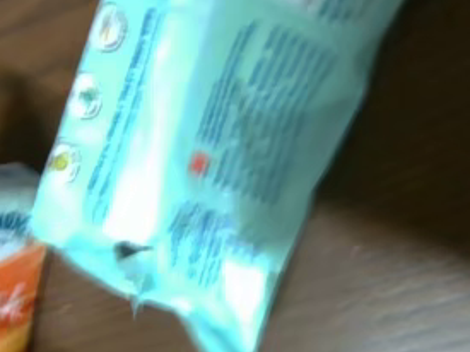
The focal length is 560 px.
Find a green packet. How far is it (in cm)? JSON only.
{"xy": [250, 2], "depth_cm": 12.6}
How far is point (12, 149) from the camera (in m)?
0.197
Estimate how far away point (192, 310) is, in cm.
15.3
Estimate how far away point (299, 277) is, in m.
0.155
